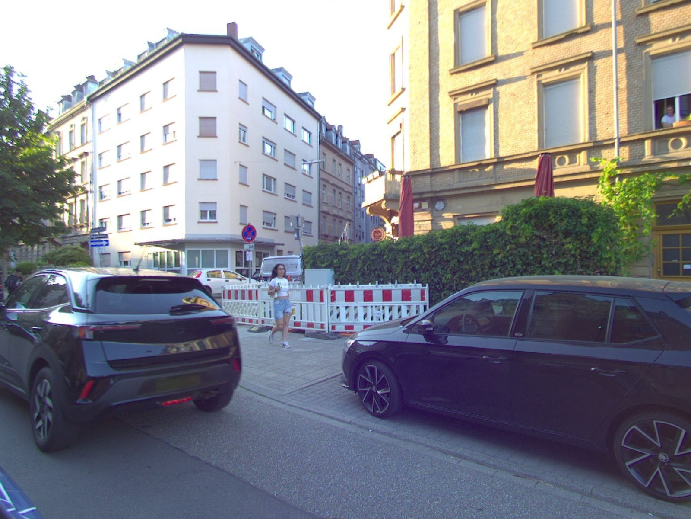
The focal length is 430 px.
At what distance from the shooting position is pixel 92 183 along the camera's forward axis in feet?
123

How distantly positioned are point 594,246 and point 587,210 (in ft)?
2.04

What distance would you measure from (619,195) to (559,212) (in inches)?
267

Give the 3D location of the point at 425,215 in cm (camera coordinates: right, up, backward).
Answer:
(312, 167, -1690)

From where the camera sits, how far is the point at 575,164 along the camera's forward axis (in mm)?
13728

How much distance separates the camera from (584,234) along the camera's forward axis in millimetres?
7250

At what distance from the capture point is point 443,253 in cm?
875

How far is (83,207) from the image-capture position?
39.5 meters

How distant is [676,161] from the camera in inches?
472

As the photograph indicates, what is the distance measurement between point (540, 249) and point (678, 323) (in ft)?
16.0

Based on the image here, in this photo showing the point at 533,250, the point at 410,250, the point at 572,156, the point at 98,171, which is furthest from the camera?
the point at 98,171

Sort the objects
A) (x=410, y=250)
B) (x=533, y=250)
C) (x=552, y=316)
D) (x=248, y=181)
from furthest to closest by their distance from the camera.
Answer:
(x=248, y=181)
(x=410, y=250)
(x=533, y=250)
(x=552, y=316)

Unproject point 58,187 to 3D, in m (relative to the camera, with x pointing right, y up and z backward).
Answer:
(-13.93, 3.39, -20.55)

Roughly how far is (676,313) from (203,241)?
2682cm

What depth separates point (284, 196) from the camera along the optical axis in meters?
36.4

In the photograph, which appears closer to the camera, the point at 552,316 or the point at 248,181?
the point at 552,316

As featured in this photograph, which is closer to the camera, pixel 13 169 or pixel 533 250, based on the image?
pixel 533 250

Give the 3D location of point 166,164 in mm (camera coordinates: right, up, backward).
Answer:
(-12538, 6387, -29702)

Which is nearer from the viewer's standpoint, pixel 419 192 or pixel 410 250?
pixel 410 250

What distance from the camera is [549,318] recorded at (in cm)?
355

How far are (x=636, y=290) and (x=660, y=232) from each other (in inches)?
457

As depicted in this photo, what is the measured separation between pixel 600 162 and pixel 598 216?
7306 millimetres

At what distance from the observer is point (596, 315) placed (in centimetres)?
340
